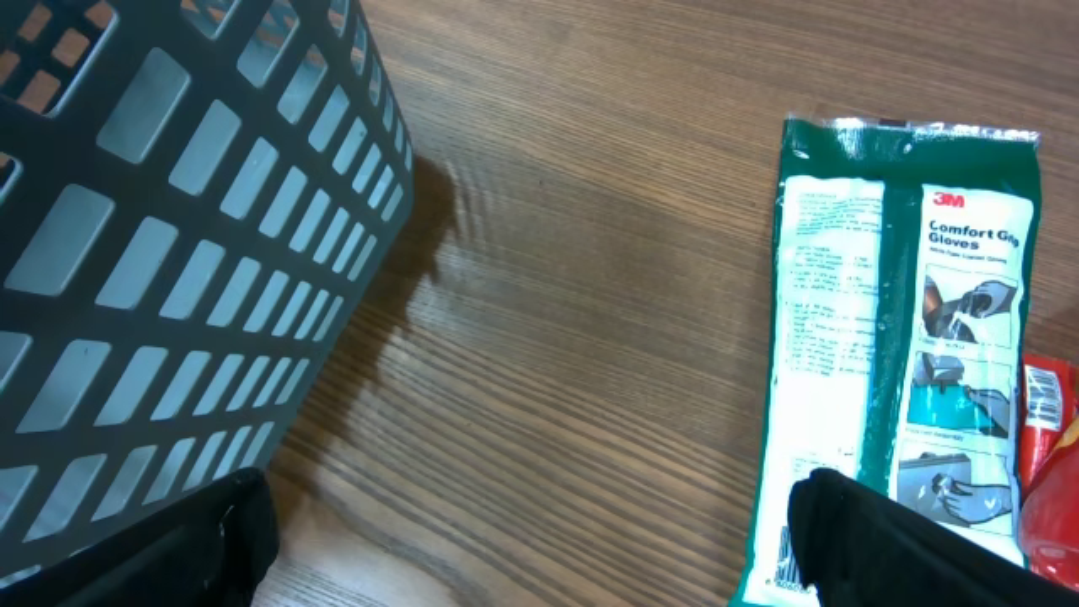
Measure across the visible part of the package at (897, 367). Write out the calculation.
Actual size: about 12.5 cm
Edge pixels: (771, 360), (1017, 374)
Size in the image = sqrt((1017 - 771)^2 + (374 - 360)^2) = 246 px
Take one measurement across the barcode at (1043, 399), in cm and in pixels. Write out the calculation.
Actual size: about 3.0 cm
Edge pixels: (1043, 369), (1044, 426)
Size in the image = sqrt((1044 - 1043)^2 + (426 - 369)^2) = 57 px
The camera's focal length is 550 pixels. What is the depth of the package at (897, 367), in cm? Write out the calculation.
Distance from the camera = focal length * actual size / size in the image = 550 * 12.5 / 246 = 27.9 cm
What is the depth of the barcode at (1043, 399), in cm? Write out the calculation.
Distance from the camera = focal length * actual size / size in the image = 550 * 3.0 / 57 = 28.9 cm
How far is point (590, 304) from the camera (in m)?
0.33
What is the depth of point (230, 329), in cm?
20.0
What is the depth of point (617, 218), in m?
0.33
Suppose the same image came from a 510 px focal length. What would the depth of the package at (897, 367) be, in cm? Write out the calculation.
Distance from the camera = focal length * actual size / size in the image = 510 * 12.5 / 246 = 25.9 cm
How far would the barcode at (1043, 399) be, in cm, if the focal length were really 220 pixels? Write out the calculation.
Distance from the camera = focal length * actual size / size in the image = 220 * 3.0 / 57 = 11.6 cm
